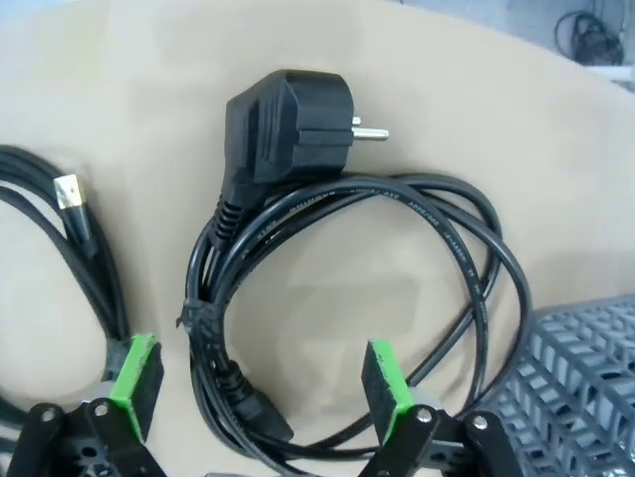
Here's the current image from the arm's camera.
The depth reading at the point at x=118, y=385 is 8.9 cm.
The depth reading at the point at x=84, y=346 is 15.1 cm.
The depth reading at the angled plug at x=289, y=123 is 10.5 cm.
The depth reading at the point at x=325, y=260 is 15.5 cm.
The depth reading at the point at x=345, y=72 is 13.2 cm.
